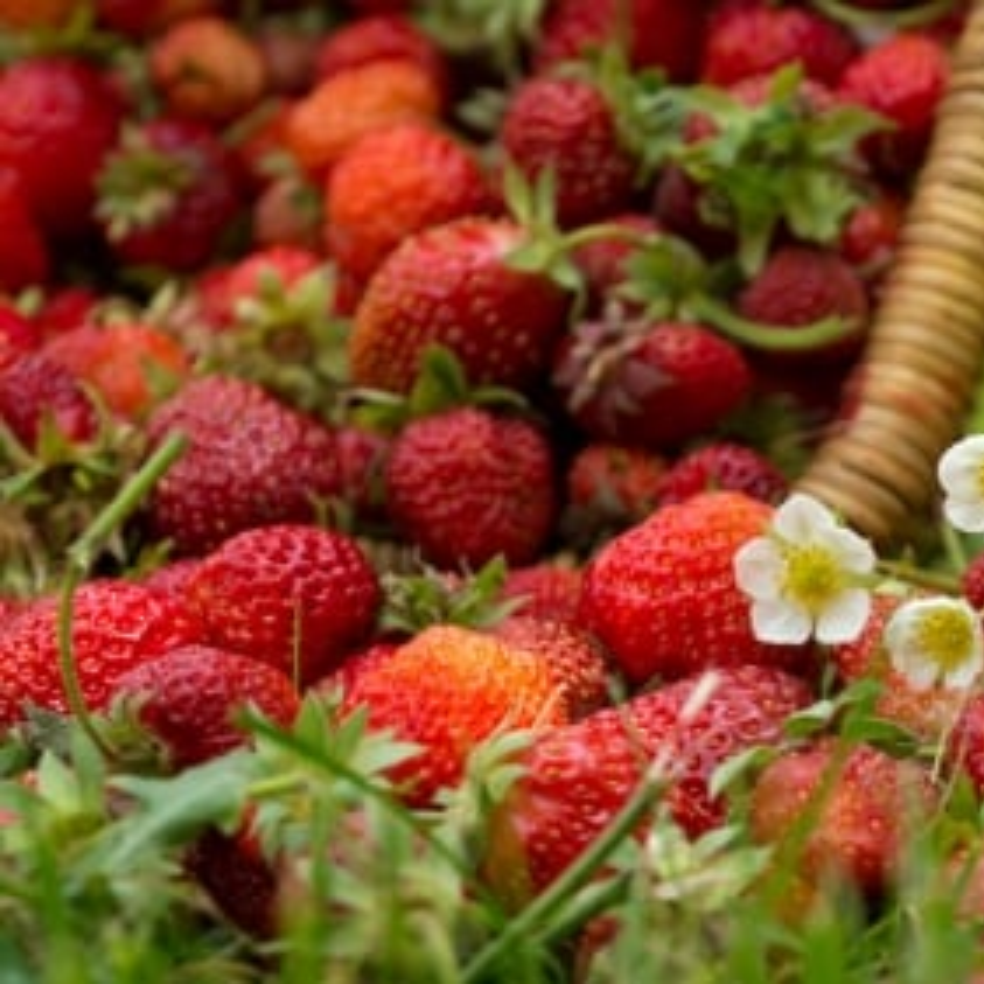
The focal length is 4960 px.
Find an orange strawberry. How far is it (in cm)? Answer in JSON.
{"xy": [453, 702], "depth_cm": 53.8}
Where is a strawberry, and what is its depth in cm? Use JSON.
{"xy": [621, 758], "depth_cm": 52.3}
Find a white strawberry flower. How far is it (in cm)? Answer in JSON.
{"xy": [807, 576], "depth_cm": 55.6}
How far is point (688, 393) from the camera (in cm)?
63.1
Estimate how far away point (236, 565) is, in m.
0.574
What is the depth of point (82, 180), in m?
0.688
